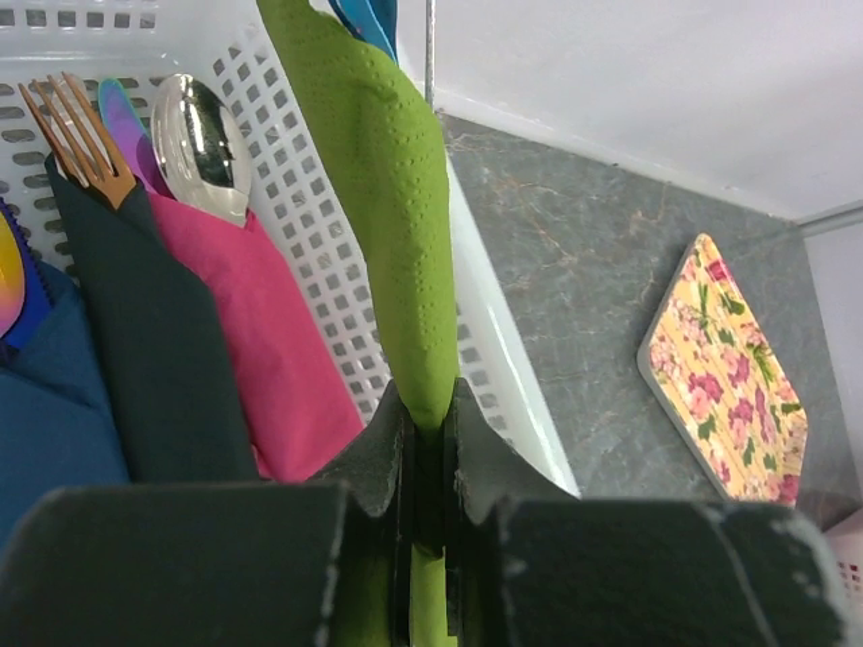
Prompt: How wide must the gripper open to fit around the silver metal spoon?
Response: 37 mm.

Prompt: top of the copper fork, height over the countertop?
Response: 26 mm.

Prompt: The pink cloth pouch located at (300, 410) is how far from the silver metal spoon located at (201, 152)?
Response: 118 mm.

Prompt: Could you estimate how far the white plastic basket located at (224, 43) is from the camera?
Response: 234 mm.

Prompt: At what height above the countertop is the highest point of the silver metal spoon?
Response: 39 mm.

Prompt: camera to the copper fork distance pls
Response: 208 mm.

